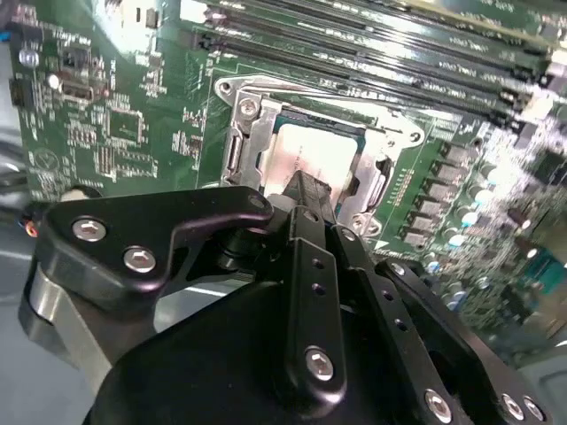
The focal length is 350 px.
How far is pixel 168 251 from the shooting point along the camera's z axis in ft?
0.256

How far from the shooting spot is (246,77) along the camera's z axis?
159mm

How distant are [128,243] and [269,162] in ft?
0.354

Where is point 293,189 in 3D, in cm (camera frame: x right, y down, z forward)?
(0.5, -0.9, 15.6)

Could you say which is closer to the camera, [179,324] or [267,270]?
[179,324]

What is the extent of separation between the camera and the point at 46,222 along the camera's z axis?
0.227 ft

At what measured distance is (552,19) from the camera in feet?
0.476

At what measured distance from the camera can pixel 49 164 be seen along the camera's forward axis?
18.3cm

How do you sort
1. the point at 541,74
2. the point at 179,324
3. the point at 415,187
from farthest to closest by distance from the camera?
the point at 415,187
the point at 541,74
the point at 179,324

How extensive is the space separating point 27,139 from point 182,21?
102 mm

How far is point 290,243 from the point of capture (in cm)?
10.4

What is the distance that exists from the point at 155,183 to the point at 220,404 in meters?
0.151

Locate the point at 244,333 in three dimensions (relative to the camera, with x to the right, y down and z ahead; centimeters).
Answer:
(-0.8, 2.6, 7.3)

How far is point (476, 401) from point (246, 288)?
6.3cm

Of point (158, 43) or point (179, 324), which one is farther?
point (158, 43)

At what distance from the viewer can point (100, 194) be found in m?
0.192

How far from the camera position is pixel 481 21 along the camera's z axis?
14.6 centimetres

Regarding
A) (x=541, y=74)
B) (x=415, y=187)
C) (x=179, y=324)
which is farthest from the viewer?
(x=415, y=187)

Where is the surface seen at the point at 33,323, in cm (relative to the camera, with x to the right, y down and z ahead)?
(-5.6, 2.6, 7.8)

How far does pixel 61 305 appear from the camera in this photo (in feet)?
0.232

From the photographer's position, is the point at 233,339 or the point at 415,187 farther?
the point at 415,187

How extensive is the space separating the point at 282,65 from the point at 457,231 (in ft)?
0.438
